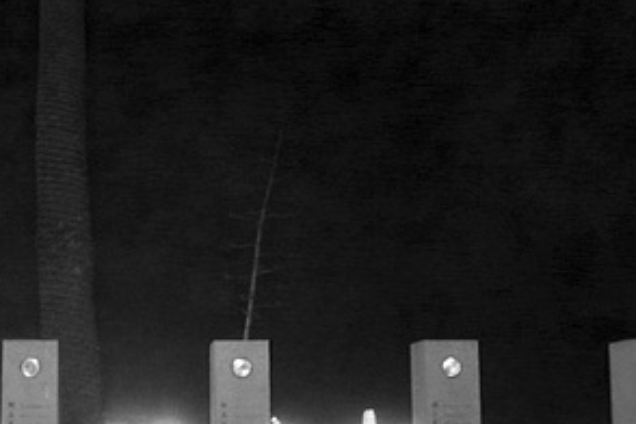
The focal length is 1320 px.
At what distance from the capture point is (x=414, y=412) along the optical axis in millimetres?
11674

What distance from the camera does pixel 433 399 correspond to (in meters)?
11.7

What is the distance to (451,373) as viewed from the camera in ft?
38.4

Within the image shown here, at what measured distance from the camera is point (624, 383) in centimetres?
1197

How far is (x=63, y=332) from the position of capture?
17966mm

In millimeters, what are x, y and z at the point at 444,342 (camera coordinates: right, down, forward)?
(1102, 1151, 11737)

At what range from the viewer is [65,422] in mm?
18022

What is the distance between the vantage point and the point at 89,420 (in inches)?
713

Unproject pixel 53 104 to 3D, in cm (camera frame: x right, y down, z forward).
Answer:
(-370, -151, 1839)

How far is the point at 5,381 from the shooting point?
1136cm

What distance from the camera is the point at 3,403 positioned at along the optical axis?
11.1 m

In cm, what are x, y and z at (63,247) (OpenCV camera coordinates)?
(-351, 49, 1809)
